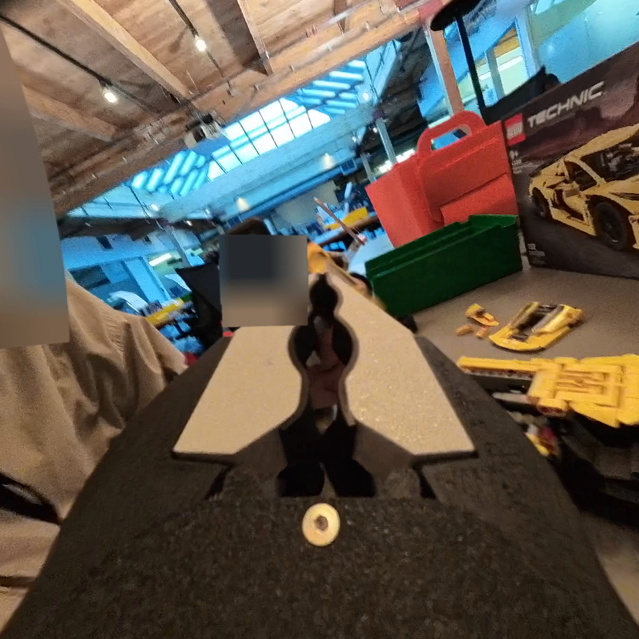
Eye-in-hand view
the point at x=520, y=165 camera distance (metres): 0.498
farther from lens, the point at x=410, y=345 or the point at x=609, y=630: point at x=410, y=345
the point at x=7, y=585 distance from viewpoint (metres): 0.231
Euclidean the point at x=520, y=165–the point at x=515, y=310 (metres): 0.245
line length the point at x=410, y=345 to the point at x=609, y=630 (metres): 0.061
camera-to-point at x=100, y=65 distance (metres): 3.485
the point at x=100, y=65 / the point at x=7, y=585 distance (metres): 4.995
